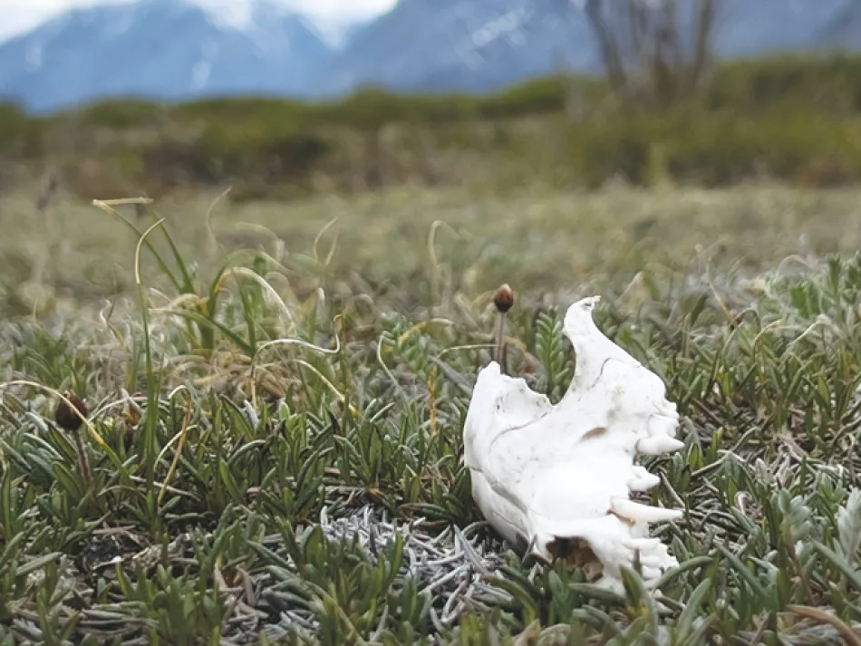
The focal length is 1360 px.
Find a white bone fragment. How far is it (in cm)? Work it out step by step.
Pixel: (575, 454)
Edges: (568, 309), (605, 586)
Span in the image = sqrt((605 - 568)^2 + (586 - 309)^2) = 279 px
Physical span: about 7.0 cm
Distance from the camera = focal length * physical span / span in the image = 1360 * 7.0 / 279 = 34.1 cm
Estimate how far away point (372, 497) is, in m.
0.381
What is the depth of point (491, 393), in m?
0.358
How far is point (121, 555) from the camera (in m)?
0.355
